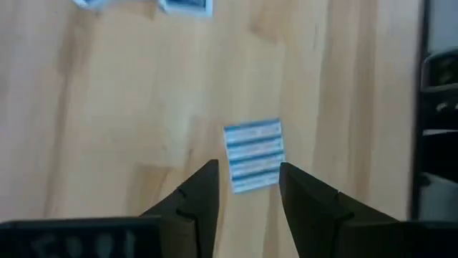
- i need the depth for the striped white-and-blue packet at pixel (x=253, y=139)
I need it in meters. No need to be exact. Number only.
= 0.23
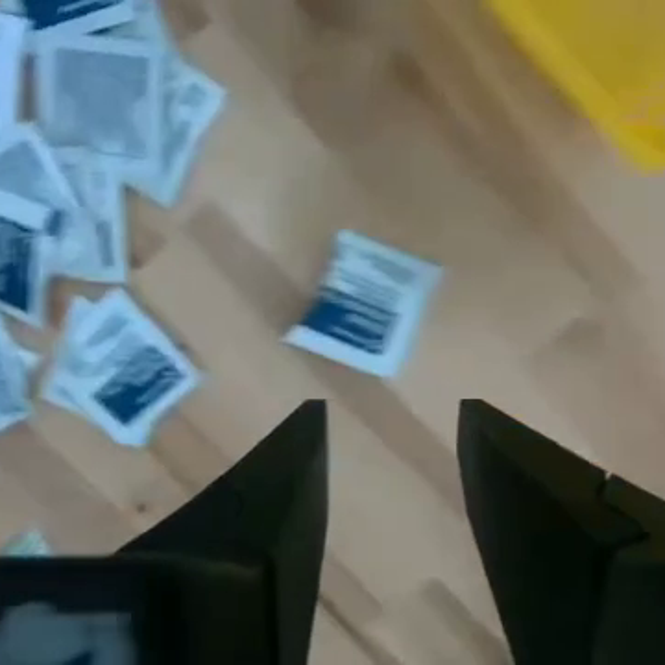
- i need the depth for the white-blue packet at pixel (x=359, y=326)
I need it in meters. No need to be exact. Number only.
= 0.24
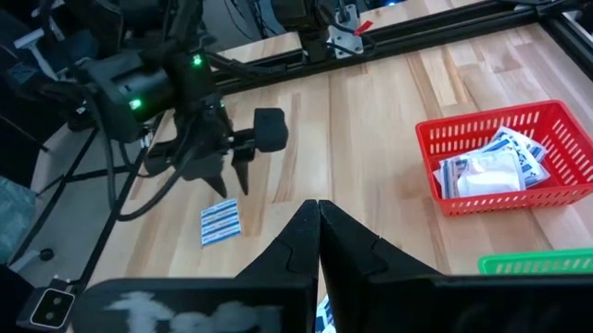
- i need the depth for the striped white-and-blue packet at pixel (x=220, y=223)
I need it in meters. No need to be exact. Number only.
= 0.44
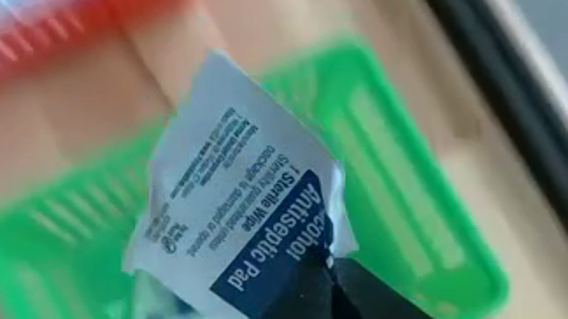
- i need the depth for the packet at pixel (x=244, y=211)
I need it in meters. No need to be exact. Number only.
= 0.11
